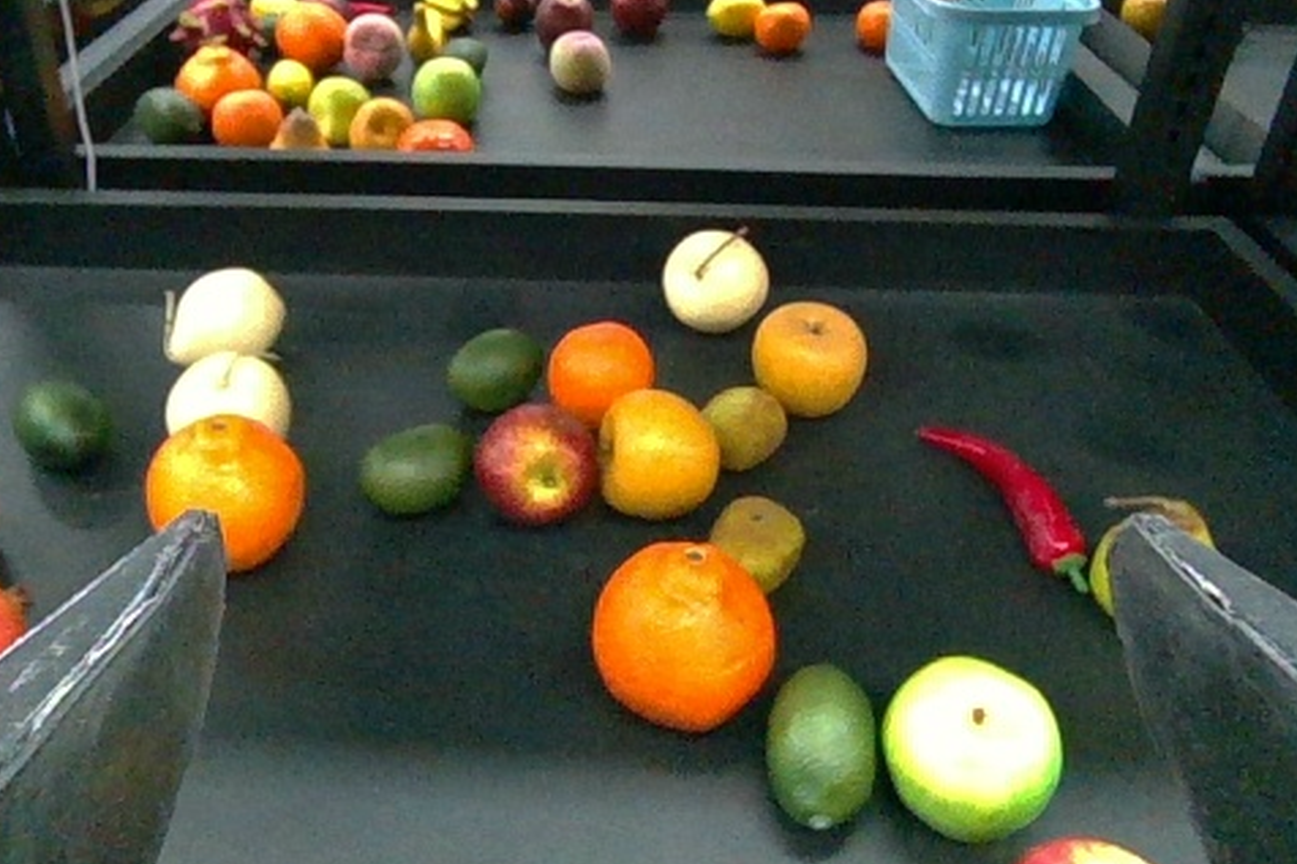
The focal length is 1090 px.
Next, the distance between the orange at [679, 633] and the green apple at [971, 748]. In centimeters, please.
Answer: Just about 15.1 cm.
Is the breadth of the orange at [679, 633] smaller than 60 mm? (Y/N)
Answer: N
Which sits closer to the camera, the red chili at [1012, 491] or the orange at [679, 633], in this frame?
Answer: Closer: the orange
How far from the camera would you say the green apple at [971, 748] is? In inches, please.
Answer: 20.7 in or so.
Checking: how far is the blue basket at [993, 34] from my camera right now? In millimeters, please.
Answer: It's roughly 1300 mm from the lens.
